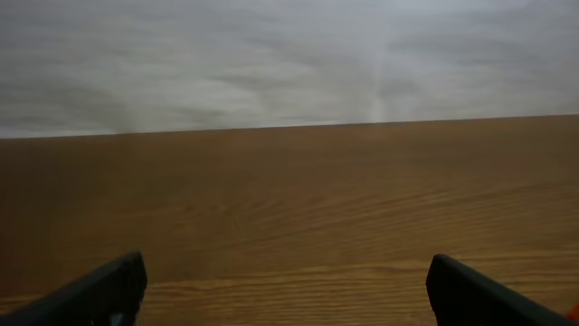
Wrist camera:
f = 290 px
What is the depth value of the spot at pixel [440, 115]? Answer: 665mm.
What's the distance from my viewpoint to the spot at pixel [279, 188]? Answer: 438mm.
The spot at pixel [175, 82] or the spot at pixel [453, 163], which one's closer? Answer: The spot at pixel [453, 163].
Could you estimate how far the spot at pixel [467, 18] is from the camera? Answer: 568mm.
